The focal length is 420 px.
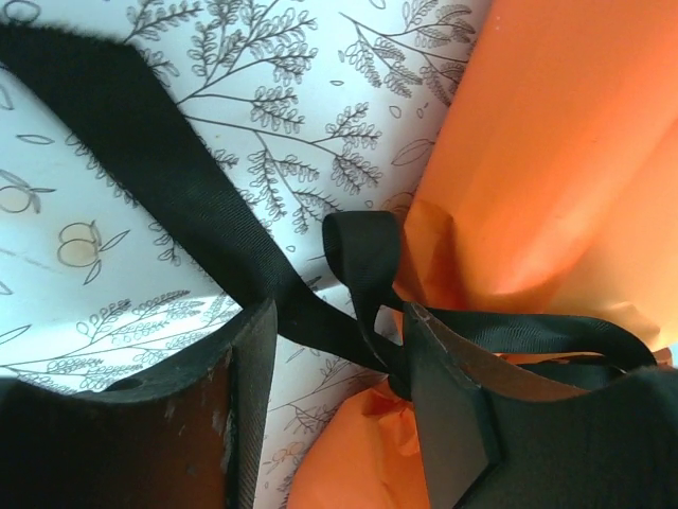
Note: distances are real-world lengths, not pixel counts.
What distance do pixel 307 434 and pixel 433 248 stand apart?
13.0 cm

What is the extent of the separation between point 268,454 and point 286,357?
6.4 centimetres

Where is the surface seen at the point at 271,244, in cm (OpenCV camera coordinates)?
(-2.3, -0.4, 15.0)

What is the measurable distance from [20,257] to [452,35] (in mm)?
158

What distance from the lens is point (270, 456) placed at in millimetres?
212

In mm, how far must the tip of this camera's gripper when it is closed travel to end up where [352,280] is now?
11

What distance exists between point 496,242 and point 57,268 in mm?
132

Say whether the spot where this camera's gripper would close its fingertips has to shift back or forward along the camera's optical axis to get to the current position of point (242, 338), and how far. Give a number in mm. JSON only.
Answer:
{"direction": "back", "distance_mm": 43}

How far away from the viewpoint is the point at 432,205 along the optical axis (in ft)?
0.486

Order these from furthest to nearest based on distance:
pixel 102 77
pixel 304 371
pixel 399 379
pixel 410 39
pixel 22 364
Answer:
pixel 304 371, pixel 399 379, pixel 410 39, pixel 22 364, pixel 102 77

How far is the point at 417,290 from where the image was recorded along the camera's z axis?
16.4cm

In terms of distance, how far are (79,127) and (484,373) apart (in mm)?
108

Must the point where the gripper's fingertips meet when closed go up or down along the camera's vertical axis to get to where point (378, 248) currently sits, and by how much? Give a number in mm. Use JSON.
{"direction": "up", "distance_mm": 21}

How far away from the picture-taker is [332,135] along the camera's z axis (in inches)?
5.66

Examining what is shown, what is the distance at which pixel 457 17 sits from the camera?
15.1cm

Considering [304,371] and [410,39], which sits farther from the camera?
[304,371]

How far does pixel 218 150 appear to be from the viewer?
12.3cm

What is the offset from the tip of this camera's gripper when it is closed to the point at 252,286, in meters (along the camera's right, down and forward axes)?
(-0.031, -0.007, 0.002)

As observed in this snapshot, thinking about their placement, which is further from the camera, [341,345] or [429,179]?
[341,345]

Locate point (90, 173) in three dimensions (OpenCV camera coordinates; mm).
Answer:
(-63, -21, 107)

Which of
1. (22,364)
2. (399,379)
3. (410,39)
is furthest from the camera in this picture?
(399,379)

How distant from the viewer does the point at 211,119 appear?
11.8 centimetres

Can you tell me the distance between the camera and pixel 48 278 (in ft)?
0.369

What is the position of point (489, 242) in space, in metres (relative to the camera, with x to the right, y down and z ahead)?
(0.052, -0.004, 0.139)

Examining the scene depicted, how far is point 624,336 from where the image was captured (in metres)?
0.141

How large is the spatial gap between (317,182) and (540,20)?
8.5cm

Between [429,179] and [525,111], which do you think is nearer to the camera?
[525,111]
